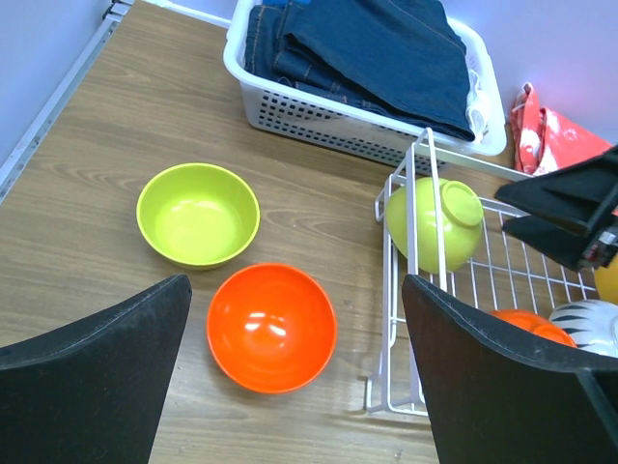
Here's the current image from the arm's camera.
> For the red-orange bowl @ column 271, row 321, is its width over 8 cm? Reply YES or NO.
YES
> what is distance of the red-orange bowl @ column 271, row 321 to the camera
Give it in cm.
35.5 cm
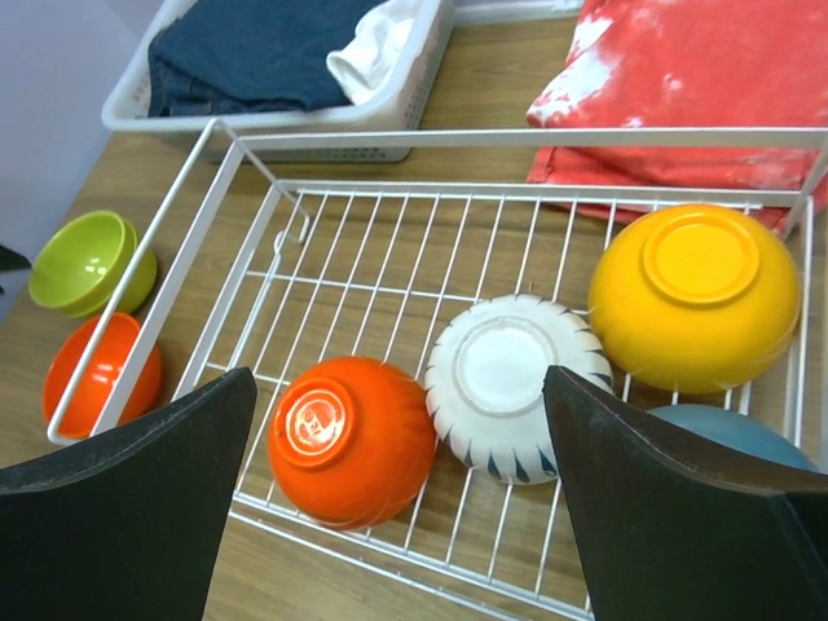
> For the glossy red-orange round bowl @ column 352, row 439, is its width over 5 cm? Reply YES or NO.
YES
> what is distance of the glossy red-orange round bowl @ column 352, row 439 to the camera
Give it in cm.
28.0 cm
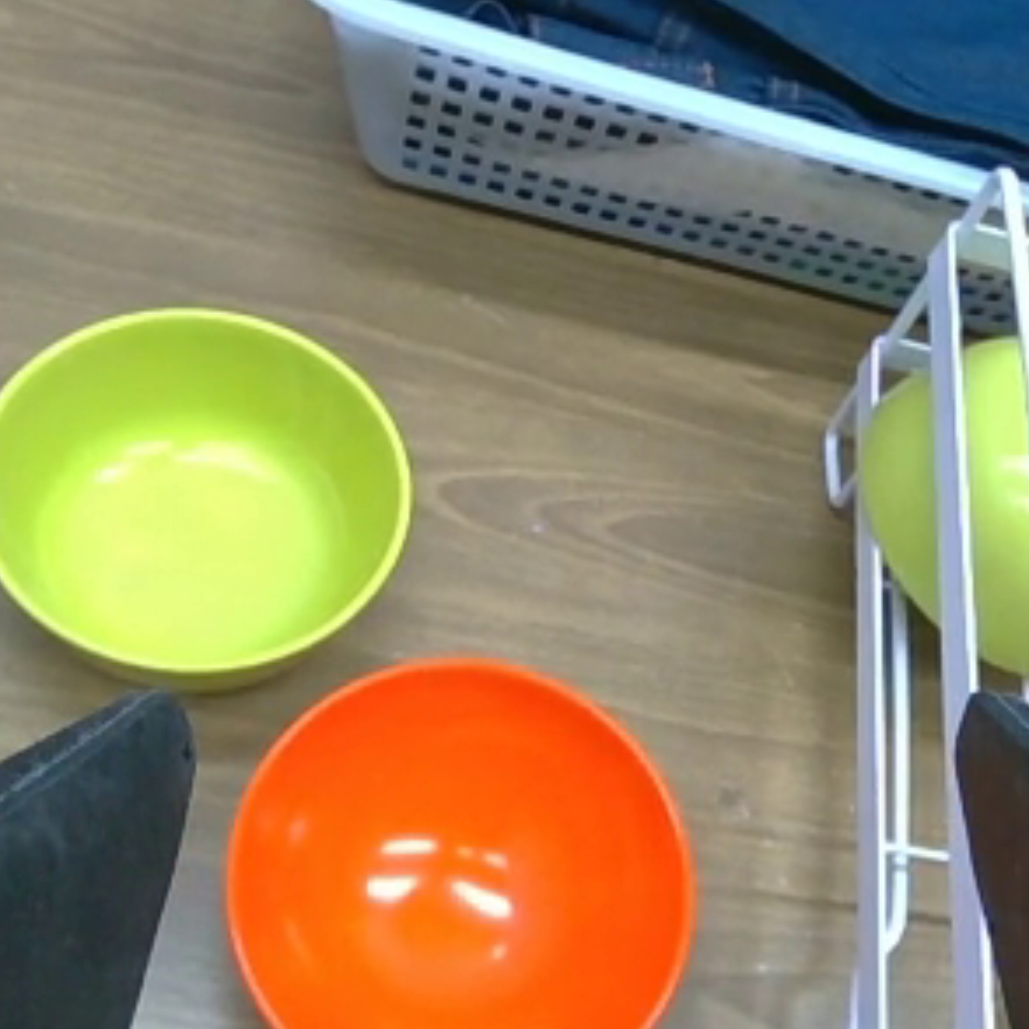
> For the lime green bowl @ column 187, row 484, is its width over 7.8 cm? Reply YES or NO.
YES
> what is distance of the dish rack @ column 918, row 943 to the camera
Give it in cm.
41.2 cm
